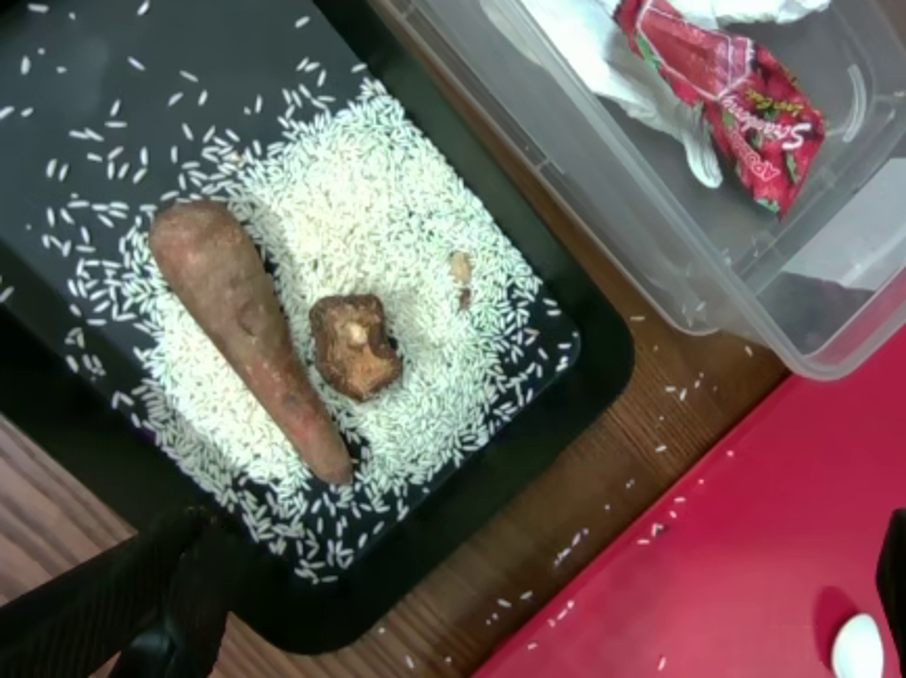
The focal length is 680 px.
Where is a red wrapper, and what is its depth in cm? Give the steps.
Pixel: (725, 76)
Endpoints: (697, 105), (763, 50)
Apparent span = sqrt((763 - 697)^2 + (105 - 50)^2) = 86 px
Real span ≈ 3.7 cm
Distance from the camera = focal length * real span / apparent span = 680 * 3.7 / 86 = 29.3 cm
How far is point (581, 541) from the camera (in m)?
0.334
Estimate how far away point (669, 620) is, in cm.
34.9
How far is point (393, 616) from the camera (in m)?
0.311
